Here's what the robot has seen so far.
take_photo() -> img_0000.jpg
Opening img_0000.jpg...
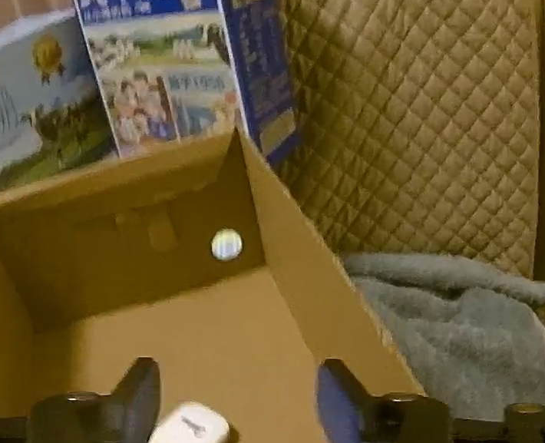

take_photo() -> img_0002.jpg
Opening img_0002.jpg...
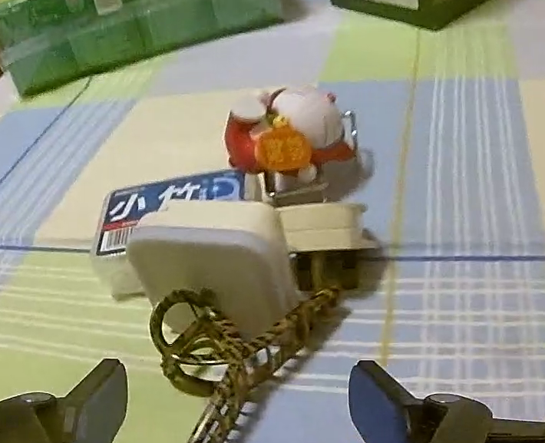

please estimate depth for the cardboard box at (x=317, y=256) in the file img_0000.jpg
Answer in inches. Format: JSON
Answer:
{"result_in": 11.3}
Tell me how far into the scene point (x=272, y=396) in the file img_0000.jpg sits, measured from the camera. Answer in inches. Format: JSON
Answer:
{"result_in": 14.5}
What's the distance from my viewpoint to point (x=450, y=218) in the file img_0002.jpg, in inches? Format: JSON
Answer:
{"result_in": 11.3}
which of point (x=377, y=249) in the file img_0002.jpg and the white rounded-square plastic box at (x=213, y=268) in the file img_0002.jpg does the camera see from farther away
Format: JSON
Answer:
{"result": "point (x=377, y=249) in the file img_0002.jpg"}
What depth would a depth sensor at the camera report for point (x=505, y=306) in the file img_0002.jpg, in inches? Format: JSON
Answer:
{"result_in": 9.4}
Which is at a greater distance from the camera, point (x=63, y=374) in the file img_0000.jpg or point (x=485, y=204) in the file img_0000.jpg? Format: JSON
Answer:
{"result": "point (x=485, y=204) in the file img_0000.jpg"}
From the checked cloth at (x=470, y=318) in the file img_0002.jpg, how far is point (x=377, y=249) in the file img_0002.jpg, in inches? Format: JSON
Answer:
{"result_in": 2.4}
